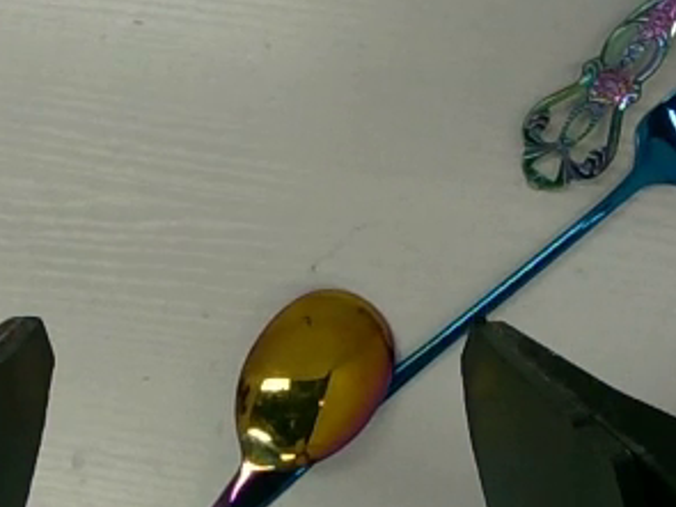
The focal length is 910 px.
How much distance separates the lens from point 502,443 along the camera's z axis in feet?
0.42

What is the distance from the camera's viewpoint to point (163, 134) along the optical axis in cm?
26.9

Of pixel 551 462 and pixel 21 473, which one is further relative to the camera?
pixel 21 473

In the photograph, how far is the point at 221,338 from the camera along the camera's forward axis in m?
0.27

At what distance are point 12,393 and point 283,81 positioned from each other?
0.16m

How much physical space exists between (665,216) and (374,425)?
10.1 centimetres

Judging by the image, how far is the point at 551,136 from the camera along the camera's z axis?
25.7 cm

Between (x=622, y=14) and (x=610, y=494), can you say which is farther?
(x=622, y=14)

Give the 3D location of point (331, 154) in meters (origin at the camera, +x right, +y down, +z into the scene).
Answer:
(-0.002, -0.029, 0.265)

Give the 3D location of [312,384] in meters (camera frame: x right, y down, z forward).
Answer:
(-0.008, 0.037, 0.258)

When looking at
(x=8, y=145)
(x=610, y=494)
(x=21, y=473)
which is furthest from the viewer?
(x=8, y=145)

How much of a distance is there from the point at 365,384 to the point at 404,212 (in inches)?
1.98

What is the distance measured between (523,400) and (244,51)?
0.572 feet

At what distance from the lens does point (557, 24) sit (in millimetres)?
255

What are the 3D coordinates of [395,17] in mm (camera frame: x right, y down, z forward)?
(16, -68, 259)

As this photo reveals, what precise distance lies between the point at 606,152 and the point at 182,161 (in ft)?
0.40

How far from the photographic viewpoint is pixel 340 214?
266 millimetres

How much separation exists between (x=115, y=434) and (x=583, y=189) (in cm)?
15.8

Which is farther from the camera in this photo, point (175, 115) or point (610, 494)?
point (175, 115)

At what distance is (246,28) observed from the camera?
26.4cm

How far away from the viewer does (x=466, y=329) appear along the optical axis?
0.27 m

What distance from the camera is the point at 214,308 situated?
0.27 m

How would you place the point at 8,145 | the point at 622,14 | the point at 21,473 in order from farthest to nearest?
1. the point at 8,145
2. the point at 622,14
3. the point at 21,473
